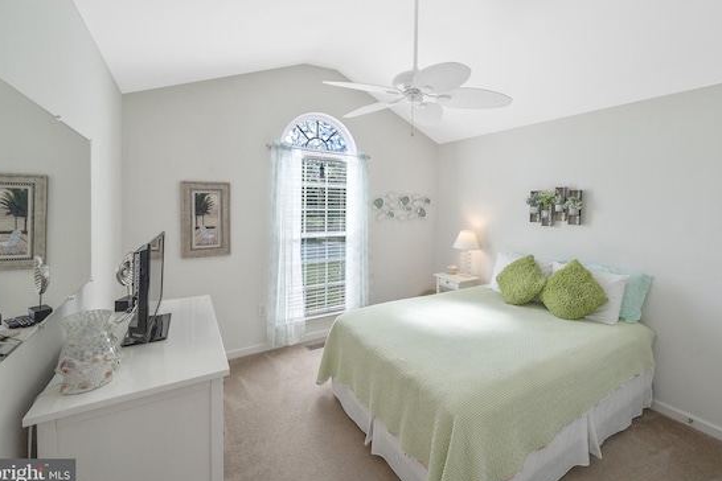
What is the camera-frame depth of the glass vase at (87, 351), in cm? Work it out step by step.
Edge pixels: (87, 310), (87, 392)
True span parallel to the image plane ≈ 29.2 cm
Apparent span = 392 − 310 = 82 px
Focal length ≈ 340 px
Depth = focal length × true span / apparent span = 340 × 29.2 / 82 = 121.1 cm
